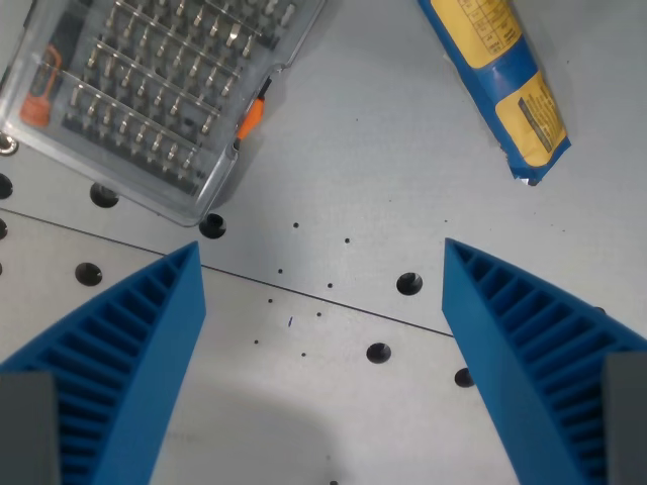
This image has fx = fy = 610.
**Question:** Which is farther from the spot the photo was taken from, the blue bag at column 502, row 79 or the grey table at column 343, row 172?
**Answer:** The grey table

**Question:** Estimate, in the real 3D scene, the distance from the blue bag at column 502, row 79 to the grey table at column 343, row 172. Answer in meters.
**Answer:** 0.110 m

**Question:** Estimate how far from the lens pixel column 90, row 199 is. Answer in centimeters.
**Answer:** 39.9 cm

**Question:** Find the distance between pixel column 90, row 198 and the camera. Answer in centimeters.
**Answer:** 39.9 cm

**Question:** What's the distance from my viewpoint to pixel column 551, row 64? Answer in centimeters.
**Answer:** 36.2 cm

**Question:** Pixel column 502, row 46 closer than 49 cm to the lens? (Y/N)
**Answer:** Y

